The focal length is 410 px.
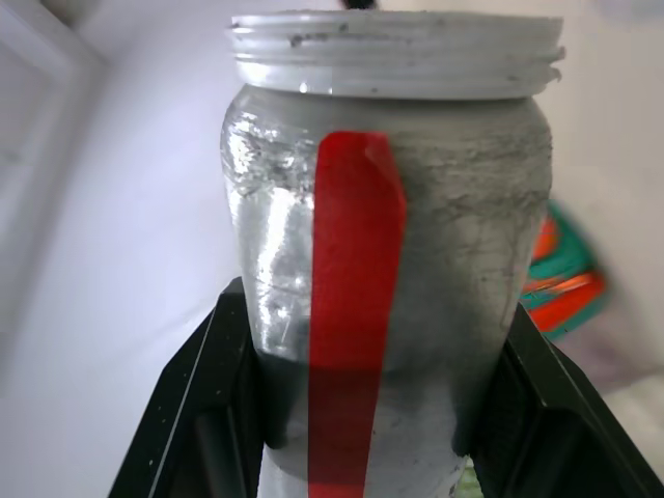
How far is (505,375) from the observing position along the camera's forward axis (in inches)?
2.52

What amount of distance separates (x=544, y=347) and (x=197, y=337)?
0.055m

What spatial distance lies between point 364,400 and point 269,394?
1.7cm

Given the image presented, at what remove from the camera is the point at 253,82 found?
58 millimetres

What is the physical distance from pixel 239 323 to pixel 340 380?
1.9 centimetres

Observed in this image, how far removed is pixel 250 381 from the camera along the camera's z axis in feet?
0.213

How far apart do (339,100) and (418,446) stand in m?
0.056

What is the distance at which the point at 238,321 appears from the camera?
6.7cm

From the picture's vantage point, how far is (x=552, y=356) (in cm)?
6.2

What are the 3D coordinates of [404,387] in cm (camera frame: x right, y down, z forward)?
(1.1, 2.0, 6.1)

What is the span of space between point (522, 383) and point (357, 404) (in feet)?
0.082

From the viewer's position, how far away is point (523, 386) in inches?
2.40

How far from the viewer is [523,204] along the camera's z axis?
0.183 feet

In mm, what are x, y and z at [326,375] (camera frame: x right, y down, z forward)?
(-1, 18, 60)

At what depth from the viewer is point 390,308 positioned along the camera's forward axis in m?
0.054

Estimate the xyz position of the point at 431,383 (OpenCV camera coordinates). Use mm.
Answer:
(15, 20, 61)

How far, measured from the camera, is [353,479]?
68 millimetres
